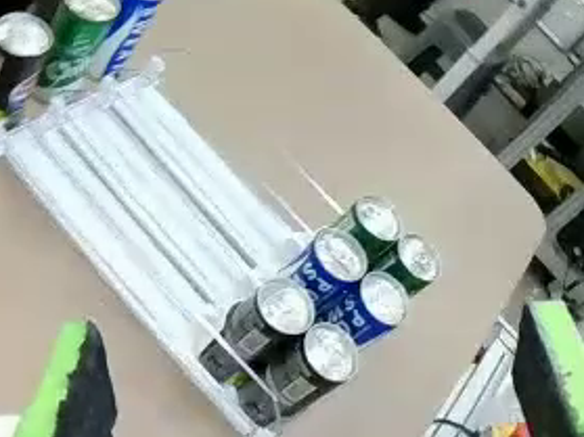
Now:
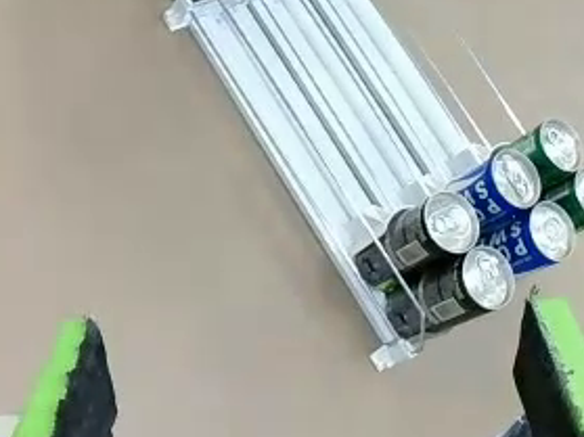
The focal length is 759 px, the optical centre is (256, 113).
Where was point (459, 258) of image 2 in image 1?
[299, 338]
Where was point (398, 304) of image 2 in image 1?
[250, 394]
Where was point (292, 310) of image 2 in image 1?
[146, 417]
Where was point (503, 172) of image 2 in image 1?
[327, 251]
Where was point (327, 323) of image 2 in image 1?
[183, 424]
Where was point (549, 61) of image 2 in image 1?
[358, 145]
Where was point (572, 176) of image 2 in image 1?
[395, 245]
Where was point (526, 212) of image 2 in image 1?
[356, 284]
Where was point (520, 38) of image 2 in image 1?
[326, 128]
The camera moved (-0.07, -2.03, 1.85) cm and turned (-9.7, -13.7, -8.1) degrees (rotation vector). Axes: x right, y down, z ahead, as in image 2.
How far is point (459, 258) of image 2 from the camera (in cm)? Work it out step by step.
Match in image 1: (299, 338)
Lens distortion: too large to triangulate
Depth ~ 57.0 cm
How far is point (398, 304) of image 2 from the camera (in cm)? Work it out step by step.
Match in image 1: (250, 394)
Lens distortion: too large to triangulate
Depth ~ 63.1 cm
